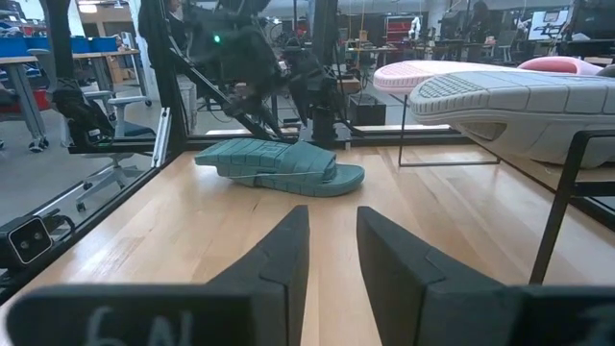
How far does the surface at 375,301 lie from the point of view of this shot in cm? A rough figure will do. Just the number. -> 9
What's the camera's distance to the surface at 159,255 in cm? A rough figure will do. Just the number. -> 39
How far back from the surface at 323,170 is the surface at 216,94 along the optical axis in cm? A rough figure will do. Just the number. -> 22
